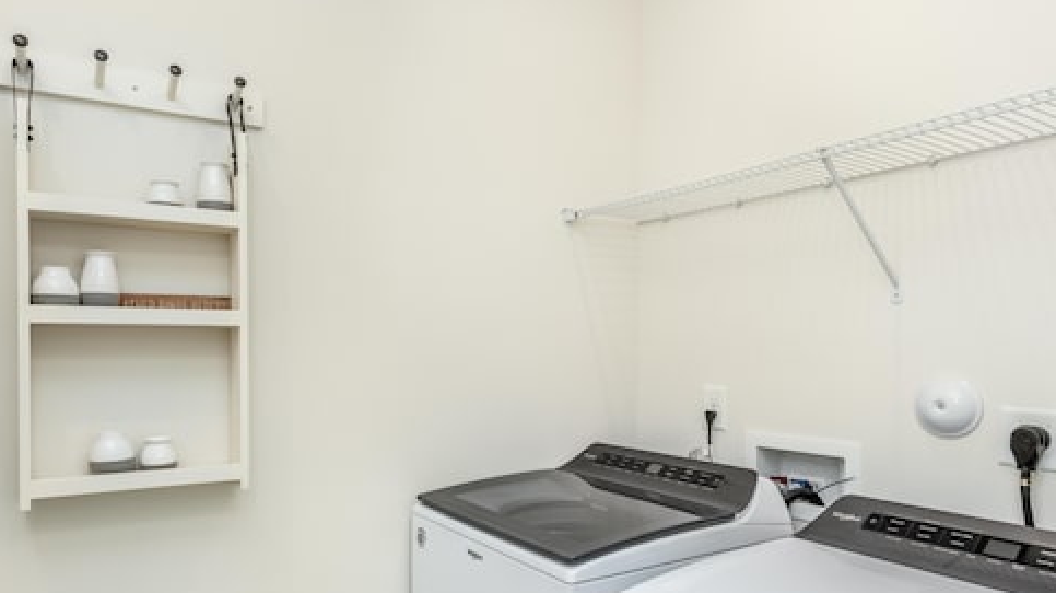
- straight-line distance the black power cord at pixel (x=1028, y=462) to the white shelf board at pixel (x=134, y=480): 1.52 metres.
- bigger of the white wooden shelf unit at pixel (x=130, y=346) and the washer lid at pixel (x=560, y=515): The white wooden shelf unit.
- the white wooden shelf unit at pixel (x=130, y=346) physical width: 0.42 metres.
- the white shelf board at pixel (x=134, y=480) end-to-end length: 0.37 metres.
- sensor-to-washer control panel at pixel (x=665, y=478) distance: 1.81 metres.
